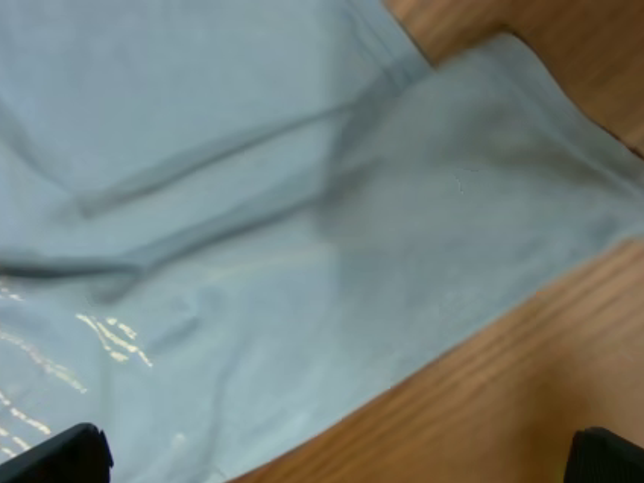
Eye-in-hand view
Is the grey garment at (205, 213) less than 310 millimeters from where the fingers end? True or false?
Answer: true
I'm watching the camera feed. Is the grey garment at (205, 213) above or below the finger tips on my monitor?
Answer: above
